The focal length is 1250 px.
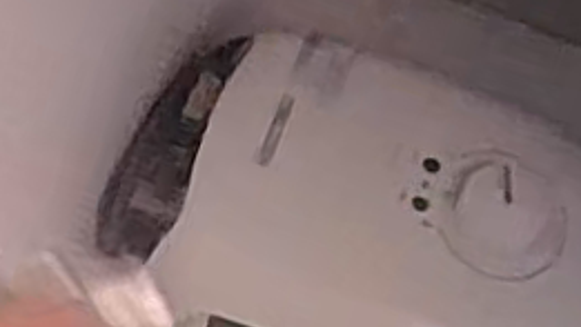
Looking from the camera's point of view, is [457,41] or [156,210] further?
[457,41]

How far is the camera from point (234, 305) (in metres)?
0.627

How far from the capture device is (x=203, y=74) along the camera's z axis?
689 millimetres

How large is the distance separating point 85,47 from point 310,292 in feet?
0.734

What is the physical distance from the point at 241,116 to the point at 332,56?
6.3 cm

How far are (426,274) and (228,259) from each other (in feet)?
0.324

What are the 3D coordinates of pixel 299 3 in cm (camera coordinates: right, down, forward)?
(0.6, -9.9, 77.0)

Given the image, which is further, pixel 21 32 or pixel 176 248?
pixel 21 32

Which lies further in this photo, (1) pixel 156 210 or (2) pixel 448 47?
(2) pixel 448 47

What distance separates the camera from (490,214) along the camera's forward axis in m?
0.614

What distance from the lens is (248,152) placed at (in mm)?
619

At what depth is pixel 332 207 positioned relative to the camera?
620mm

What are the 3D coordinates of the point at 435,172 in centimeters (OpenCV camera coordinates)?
(7.2, 0.4, 62.4)

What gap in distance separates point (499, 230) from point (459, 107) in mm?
72

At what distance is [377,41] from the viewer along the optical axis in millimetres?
770

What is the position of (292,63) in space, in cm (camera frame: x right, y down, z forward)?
(0.1, -5.2, 64.4)

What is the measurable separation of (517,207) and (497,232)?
0.016 metres

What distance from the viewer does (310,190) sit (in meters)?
0.619

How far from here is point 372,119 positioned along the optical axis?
634mm

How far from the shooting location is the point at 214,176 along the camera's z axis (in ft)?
2.028
